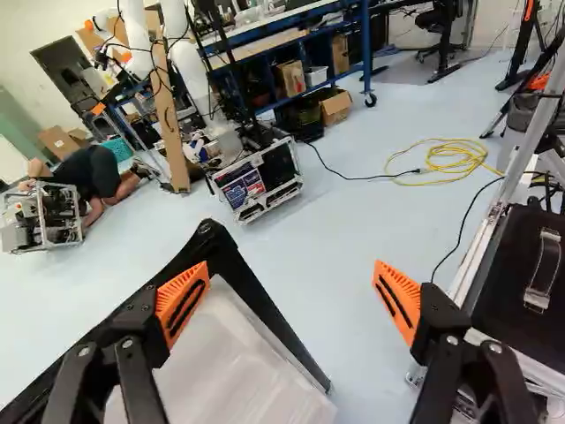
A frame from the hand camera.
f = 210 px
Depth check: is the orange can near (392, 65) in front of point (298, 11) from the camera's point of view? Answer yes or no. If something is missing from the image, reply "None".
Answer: None
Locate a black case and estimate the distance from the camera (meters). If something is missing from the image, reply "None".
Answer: (525, 283), 0.4 meters
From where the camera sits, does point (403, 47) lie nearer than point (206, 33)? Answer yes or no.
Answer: no
